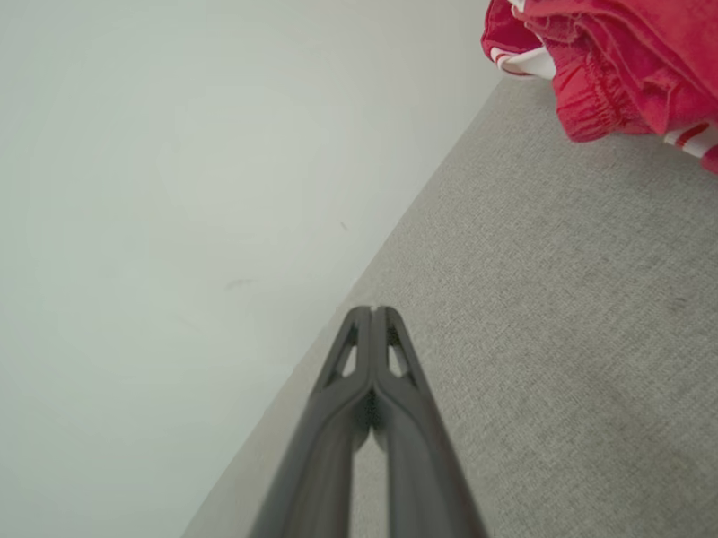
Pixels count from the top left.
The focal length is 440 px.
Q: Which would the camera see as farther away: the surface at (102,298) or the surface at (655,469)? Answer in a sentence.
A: In terms of distance to the camera, between the surface at (102,298) and the surface at (655,469) the larger belongs to the surface at (102,298).
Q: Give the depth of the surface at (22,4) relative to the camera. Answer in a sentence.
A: From the viewpoint of this photo, the surface at (22,4) is 16.5 in away.
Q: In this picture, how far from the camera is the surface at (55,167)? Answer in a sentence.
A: The distance from the camera to the surface at (55,167) comes out to 19.3 in.
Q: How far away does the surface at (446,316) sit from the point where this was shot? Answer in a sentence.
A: The surface at (446,316) appears at a camera distance of 10.5 in.
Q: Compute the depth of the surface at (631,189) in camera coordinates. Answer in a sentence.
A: The camera sees the surface at (631,189) at a depth of 7.5 in.
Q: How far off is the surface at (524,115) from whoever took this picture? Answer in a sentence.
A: From where the picture was taken, the surface at (524,115) is about 12.0 in away.
